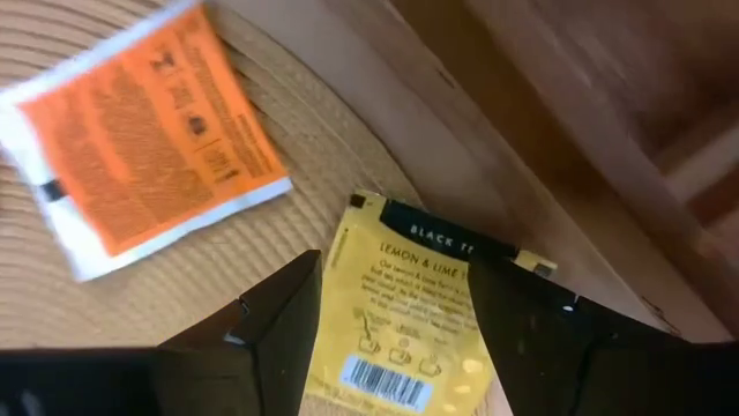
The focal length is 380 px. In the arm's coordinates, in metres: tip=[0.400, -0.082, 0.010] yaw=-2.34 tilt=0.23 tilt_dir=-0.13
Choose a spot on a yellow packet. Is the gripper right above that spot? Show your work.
Yellow packet: at (401, 363)
Spot straight below the gripper: (404, 259)
Gap right in the image ≈ -0.001 m
Gap up in the image ≈ -0.037 m
Image right, in the arm's axes = (cos(yaw), sin(yaw)) = (cos(-2.34), sin(-2.34)) = (-0.696, -0.718)
Image up, in the arm's axes = (-sin(yaw), cos(yaw)) = (0.718, -0.696)
Move = gap right × image right + gap up × image up = -0.001 × (-0.696, -0.718) + (-0.037) × (0.718, -0.696) = (-0.026, 0.026) m
Target = tip + move = (0.400, -0.082) + (-0.026, 0.026) = (0.374, -0.056) m
Length of the move = √((-0.026)² + 0.026²) = 0.037 m
Lined up (within 0.02 m)? 0.037 ≥ 0.02, so no
